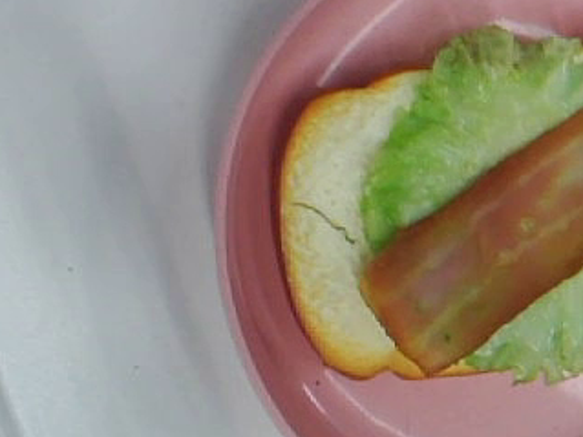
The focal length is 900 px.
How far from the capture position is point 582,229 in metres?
0.304

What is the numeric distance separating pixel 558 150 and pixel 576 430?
0.338 ft

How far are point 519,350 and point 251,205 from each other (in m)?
0.100

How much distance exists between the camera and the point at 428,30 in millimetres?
315

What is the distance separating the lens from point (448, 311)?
0.973 ft

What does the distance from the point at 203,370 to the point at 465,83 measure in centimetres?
13.2

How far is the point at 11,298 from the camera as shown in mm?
308

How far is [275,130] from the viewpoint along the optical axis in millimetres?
300

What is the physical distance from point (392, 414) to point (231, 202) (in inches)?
3.81

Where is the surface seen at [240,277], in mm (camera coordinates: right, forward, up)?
(-17, 297, -19)

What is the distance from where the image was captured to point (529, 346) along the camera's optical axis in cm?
30.4

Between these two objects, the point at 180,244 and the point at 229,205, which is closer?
the point at 229,205

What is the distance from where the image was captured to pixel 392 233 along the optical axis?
0.975ft

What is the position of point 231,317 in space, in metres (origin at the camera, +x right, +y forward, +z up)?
(-0.019, 0.287, -0.030)

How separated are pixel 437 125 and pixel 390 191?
1.08 inches

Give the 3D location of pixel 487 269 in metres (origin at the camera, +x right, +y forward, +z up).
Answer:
(0.064, 0.298, -0.017)

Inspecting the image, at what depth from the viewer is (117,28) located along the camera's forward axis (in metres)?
0.305

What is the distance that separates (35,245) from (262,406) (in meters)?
0.095

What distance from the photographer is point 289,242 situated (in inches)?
11.65

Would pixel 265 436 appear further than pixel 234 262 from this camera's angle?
Yes
